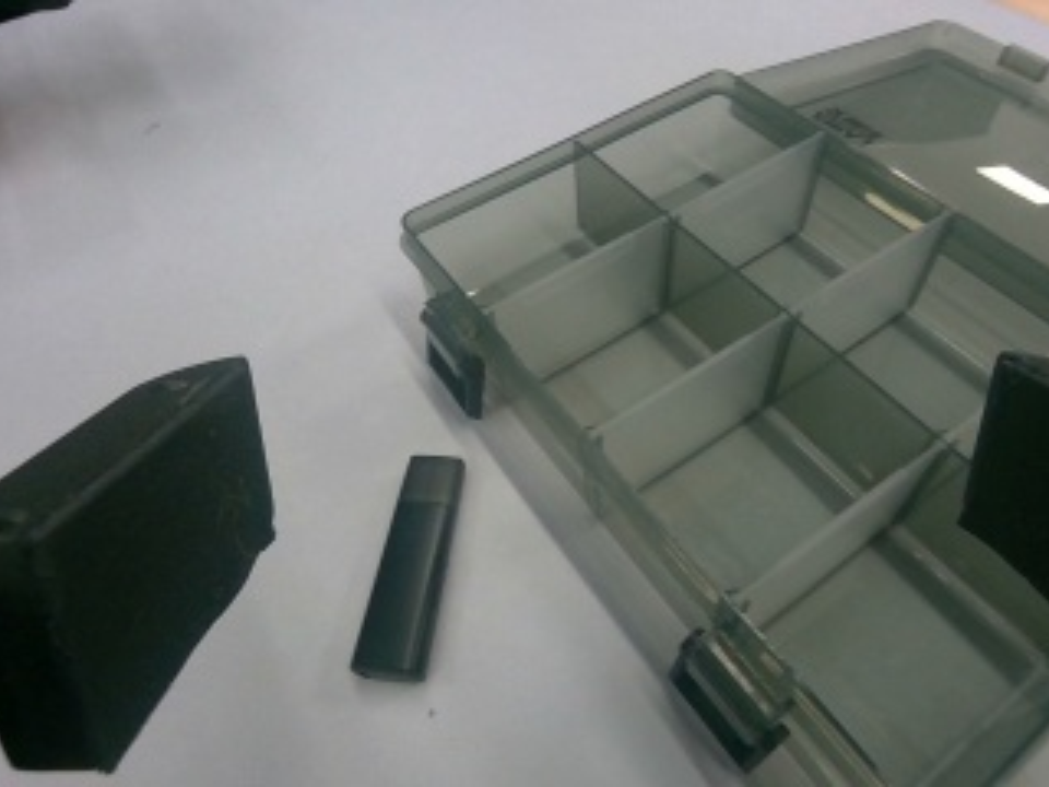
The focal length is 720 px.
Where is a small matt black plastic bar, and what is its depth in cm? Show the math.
Position in the image: (404, 598)
Opposite edges: (386, 678), (441, 458)
Size in the image = √((441 - 386)² + (678 - 458)²) = 227 px
Real size ≈ 5.9 cm
Distance = focal length × real size / size in the image = 720 × 5.9 / 227 = 18.7 cm
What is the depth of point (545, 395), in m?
0.17
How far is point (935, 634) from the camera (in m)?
0.17
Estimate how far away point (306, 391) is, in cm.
22.7
